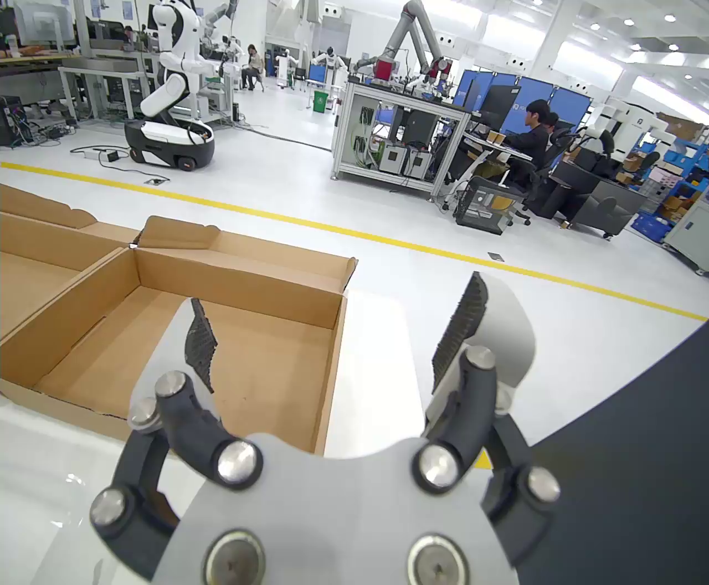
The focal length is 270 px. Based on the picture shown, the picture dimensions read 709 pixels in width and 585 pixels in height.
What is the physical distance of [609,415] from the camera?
58.1 centimetres

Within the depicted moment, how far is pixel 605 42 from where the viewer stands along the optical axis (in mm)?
4834

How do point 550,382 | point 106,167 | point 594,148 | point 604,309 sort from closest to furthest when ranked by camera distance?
1. point 550,382
2. point 604,309
3. point 106,167
4. point 594,148

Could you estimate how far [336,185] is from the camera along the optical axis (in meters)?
2.78

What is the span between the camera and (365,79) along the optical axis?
2.58 metres

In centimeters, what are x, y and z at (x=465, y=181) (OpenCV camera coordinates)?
(134.3, -108.3, 287.7)

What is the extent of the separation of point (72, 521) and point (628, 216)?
5057 mm

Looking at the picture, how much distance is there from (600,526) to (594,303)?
6.968ft

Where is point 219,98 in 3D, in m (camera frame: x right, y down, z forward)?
(-1.749, -2.604, 3.735)

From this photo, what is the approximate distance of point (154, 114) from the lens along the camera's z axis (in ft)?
7.57

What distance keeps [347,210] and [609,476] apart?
221.2cm

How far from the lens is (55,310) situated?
28.2 centimetres

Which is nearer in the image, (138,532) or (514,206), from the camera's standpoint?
(138,532)

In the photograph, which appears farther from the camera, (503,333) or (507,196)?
(507,196)

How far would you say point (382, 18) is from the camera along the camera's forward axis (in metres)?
4.80

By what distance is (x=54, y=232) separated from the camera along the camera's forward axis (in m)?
0.39

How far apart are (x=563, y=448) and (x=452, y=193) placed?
2.68 metres

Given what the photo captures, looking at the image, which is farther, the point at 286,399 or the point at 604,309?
the point at 604,309

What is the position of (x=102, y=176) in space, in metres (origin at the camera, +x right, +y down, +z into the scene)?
(-1.906, -0.828, 2.052)

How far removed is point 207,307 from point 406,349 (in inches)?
12.10

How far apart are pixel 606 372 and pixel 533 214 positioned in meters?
2.72

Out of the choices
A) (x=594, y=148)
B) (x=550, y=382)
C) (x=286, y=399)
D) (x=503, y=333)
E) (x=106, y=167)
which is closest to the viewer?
(x=503, y=333)

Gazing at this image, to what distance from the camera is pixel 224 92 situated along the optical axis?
11.838 feet
